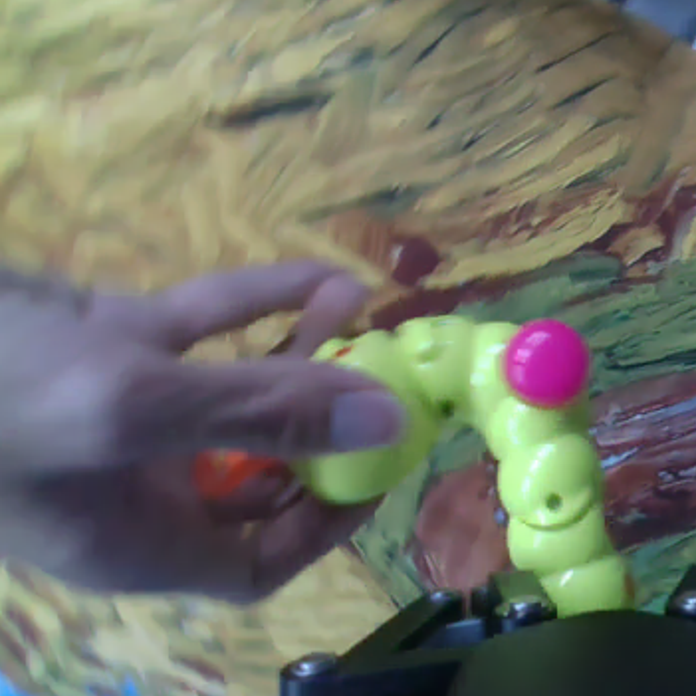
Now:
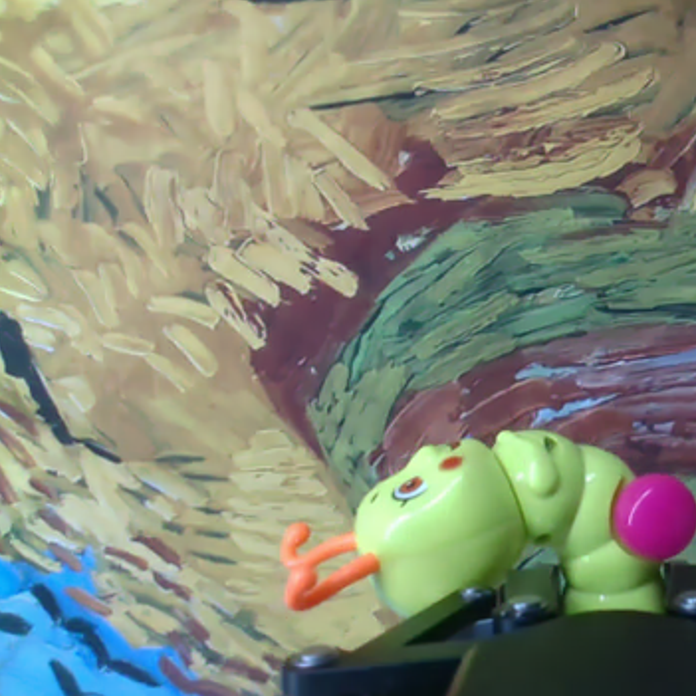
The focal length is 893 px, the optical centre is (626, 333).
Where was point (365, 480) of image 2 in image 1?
[403, 571]
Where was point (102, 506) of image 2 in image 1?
[138, 635]
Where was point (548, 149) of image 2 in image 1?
[535, 223]
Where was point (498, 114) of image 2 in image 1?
[482, 197]
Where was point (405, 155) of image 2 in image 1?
[397, 250]
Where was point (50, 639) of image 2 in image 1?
out of view
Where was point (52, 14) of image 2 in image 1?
[20, 171]
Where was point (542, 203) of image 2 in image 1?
[538, 275]
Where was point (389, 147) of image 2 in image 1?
[380, 245]
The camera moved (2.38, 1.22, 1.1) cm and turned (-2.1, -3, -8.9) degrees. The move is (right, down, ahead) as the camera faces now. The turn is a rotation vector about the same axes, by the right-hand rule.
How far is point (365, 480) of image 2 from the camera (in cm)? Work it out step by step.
Same point in image 1: (403, 571)
Lens distortion: small
With the camera's turn undone = (403, 571) rotated by (2.1, 3, 8.9) degrees = (423, 501)
Shift in x = 423 - 365 = 58 px
Pixels from centre = 423 - 626 = -203 px
Depth = (focal length × move right - pixels from centre × move ahead) / shift = (893 × 2.38 - (-203) × 1.1) / 58 = (2125.34 - (-223.3)) / 58 = 2348.64 / 58 = 40.5 cm
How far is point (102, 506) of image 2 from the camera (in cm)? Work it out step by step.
Same point in image 1: (138, 635)
Lens distortion: small
With the camera's turn undone = (138, 635) rotated by (2.1, 3, 8.9) degrees = (165, 519)
Shift in x = 165 - 102 = 63 px
Pixels from centre = 165 - 626 = -461 px
Depth = (focal length × move right - pixels from centre × move ahead) / shift = (893 × 2.38 - (-461) × 1.1) / 63 = (2125.34 - (-507.1)) / 63 = 2632.44 / 63 = 41.8 cm
